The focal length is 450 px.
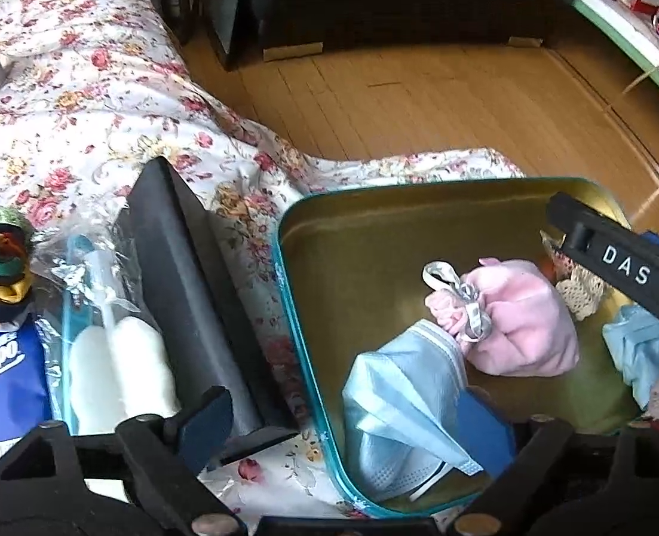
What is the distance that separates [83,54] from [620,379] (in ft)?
1.79

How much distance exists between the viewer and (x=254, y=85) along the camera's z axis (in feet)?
3.10

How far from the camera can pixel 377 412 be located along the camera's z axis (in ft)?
0.66

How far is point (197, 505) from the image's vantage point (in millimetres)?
63

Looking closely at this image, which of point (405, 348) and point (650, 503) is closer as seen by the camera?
point (650, 503)

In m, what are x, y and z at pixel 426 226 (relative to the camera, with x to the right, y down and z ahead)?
(0.069, -0.030, 0.311)

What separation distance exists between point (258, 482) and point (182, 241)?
0.416 ft

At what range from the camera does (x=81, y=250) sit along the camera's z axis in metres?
0.21

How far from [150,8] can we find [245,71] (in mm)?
528

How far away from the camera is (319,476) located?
21.2cm

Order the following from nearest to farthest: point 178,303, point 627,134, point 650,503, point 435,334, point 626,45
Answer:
point 650,503 → point 178,303 → point 435,334 → point 626,45 → point 627,134

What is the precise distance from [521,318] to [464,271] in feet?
0.22

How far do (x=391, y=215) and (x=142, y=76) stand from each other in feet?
0.87

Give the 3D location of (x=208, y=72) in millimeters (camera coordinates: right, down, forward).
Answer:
(-290, -467, 963)

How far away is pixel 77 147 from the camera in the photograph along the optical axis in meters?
0.31

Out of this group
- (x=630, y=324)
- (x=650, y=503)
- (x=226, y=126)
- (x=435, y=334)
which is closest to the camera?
(x=650, y=503)

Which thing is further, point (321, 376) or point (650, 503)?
point (321, 376)

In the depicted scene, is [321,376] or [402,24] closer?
[321,376]

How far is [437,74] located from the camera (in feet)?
3.41

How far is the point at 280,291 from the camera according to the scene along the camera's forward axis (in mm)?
251

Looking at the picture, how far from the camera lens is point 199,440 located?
107 mm

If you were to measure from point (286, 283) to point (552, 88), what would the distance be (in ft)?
3.95

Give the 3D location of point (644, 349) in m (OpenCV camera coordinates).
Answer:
(0.214, 0.053, 0.246)
